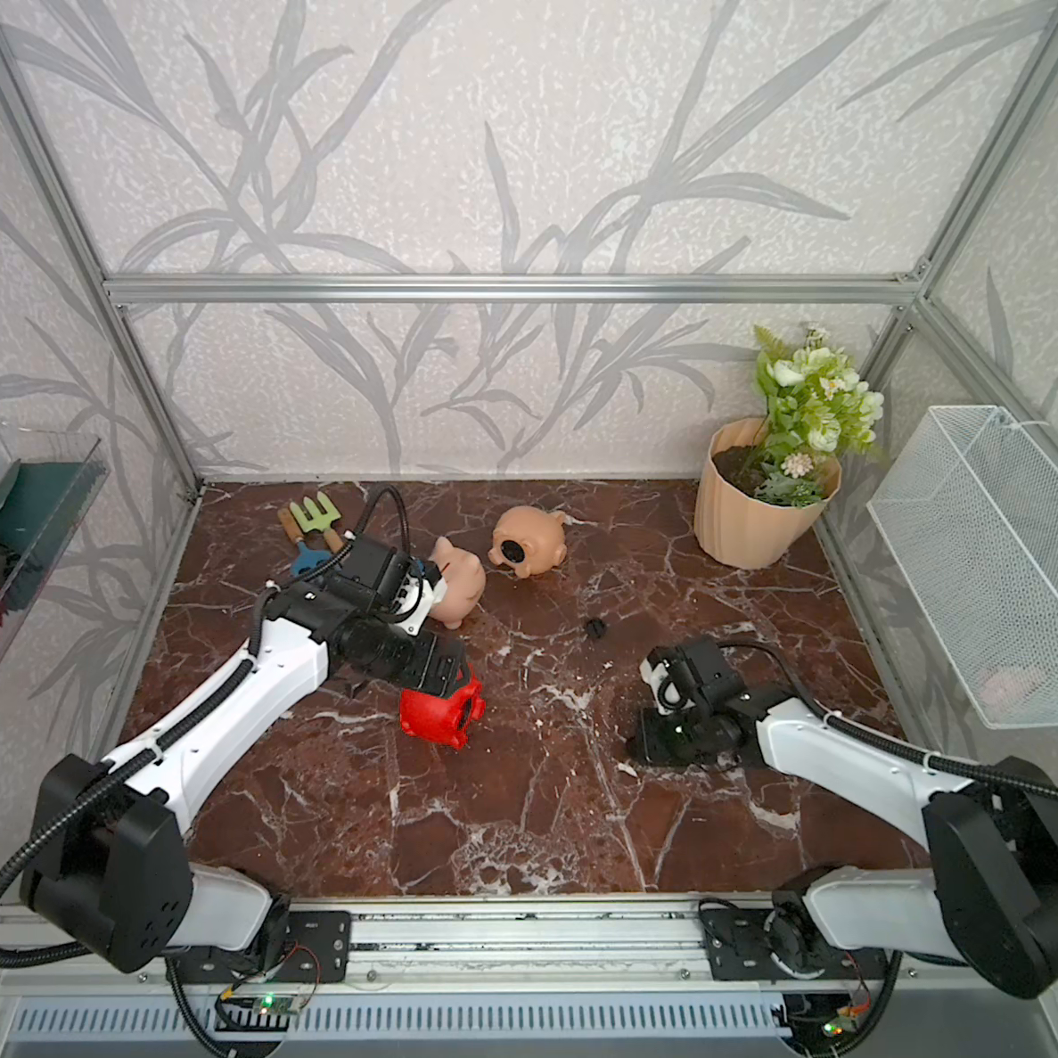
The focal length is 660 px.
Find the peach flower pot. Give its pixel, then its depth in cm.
(732, 523), 99.5 cm
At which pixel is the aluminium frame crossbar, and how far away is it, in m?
(843, 288), 0.952 m
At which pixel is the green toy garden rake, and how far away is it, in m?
(326, 516), 1.158 m
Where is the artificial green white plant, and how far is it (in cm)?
(821, 409), 88.8 cm
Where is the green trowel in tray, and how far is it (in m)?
(26, 516), 0.757 m
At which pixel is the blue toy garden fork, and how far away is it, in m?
(315, 563), 1.089 m
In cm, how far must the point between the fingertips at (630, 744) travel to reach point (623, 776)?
4.3
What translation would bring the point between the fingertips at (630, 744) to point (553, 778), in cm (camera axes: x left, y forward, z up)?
10.6, -1.7, -4.0
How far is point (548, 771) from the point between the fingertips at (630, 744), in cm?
11.8
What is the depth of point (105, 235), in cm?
91.2
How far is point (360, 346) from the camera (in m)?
1.06
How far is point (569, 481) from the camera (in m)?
1.23
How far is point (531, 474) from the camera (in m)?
1.23
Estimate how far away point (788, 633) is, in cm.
102.1
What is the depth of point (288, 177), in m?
0.86
